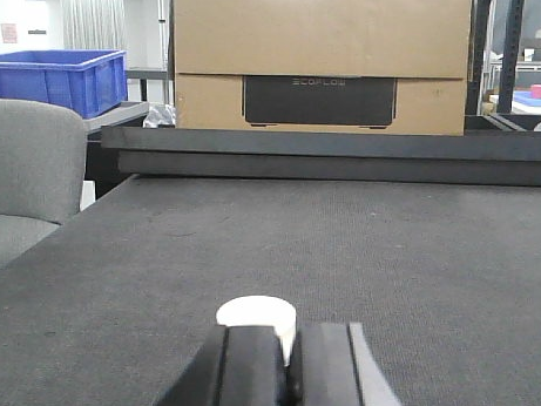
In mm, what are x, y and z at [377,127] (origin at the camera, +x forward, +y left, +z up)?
(913, -169, 120)

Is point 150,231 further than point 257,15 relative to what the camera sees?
No

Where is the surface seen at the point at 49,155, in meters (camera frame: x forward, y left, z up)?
(1.157, 0.437, 0.094)

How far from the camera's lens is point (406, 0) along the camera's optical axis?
84.9 centimetres

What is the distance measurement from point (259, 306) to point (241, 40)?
581 mm

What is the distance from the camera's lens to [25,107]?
115.9 cm

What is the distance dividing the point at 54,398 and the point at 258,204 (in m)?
0.45

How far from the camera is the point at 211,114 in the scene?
90.0cm

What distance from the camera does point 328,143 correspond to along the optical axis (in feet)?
2.99

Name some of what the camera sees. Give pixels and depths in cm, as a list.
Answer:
- blue crate [49,76]: 139.2 cm
- belt [443,282]: 56.4 cm
- large cardboard box [322,59]: 87.6 cm

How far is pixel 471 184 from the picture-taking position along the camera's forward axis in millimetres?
912

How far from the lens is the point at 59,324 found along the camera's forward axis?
0.48 metres

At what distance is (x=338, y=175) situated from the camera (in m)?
0.93

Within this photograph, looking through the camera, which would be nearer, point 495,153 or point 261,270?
point 261,270

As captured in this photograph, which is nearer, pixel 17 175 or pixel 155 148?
pixel 155 148

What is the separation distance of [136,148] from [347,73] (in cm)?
36.0

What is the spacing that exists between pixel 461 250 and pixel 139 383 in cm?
39.3

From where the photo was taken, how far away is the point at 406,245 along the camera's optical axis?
657 mm
